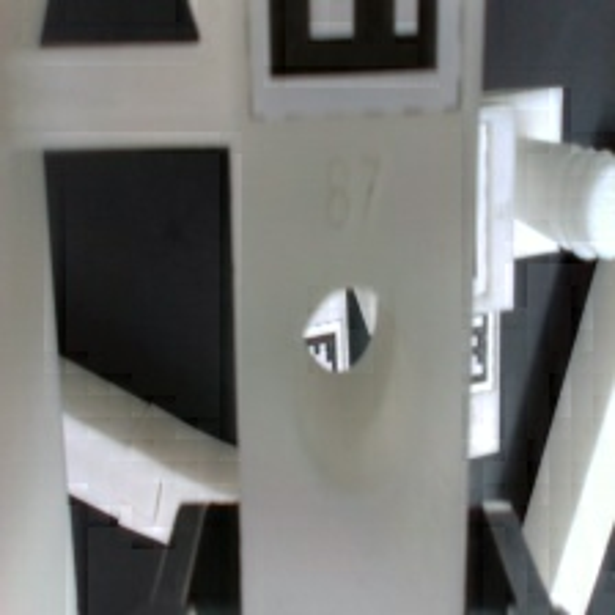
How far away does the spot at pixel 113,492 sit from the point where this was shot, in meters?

0.197 m.

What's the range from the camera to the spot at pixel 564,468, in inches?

8.6 in.

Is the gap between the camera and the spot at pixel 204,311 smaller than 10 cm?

No.

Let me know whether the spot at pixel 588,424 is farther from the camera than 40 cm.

No.

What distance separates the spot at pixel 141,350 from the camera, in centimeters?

21.5 cm.

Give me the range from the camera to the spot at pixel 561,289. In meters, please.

0.223 m.

